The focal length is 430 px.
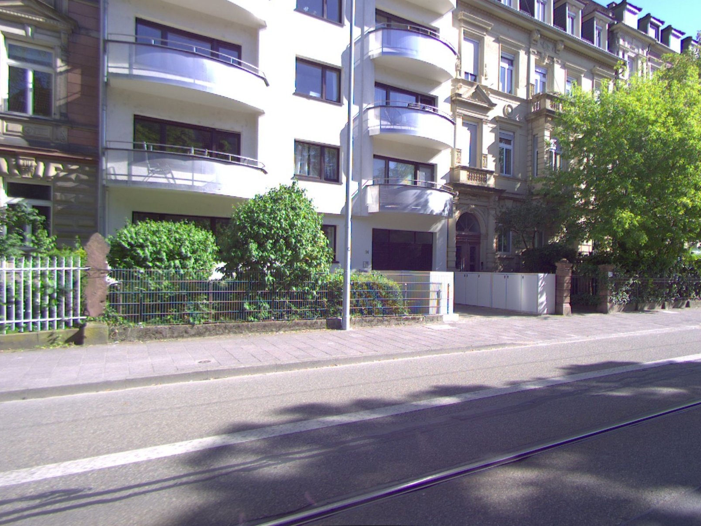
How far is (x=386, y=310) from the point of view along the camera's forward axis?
36.3ft

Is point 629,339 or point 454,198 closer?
point 629,339

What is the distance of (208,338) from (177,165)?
649 cm

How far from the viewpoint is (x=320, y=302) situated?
33.7 feet

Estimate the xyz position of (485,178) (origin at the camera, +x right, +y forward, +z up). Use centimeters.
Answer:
(629, 1973, 376)

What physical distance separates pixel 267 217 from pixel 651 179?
48.1ft

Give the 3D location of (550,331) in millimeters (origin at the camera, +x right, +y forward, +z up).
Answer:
(4905, 10302, -1608)

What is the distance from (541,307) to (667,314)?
14.5ft

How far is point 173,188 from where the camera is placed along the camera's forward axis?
13.9m

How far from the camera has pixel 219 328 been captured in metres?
8.93

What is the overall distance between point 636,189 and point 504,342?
10.0m

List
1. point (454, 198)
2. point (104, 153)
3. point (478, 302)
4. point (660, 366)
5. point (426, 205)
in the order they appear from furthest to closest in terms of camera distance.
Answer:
point (454, 198)
point (426, 205)
point (478, 302)
point (104, 153)
point (660, 366)

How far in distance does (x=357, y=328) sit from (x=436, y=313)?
2.87 metres

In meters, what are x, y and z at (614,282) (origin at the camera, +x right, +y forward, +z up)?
(9.88, 15.58, -0.69)

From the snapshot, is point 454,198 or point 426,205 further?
point 454,198

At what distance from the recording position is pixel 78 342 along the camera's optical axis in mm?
7454

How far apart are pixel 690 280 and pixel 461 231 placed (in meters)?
10.4

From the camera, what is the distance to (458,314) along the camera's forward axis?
40.8 ft

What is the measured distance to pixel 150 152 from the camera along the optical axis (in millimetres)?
12487

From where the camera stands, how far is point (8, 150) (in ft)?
39.8

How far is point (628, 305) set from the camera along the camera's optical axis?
15918 mm

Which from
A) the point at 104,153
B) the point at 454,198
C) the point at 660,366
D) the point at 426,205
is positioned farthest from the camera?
the point at 454,198

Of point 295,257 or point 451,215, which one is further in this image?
point 451,215
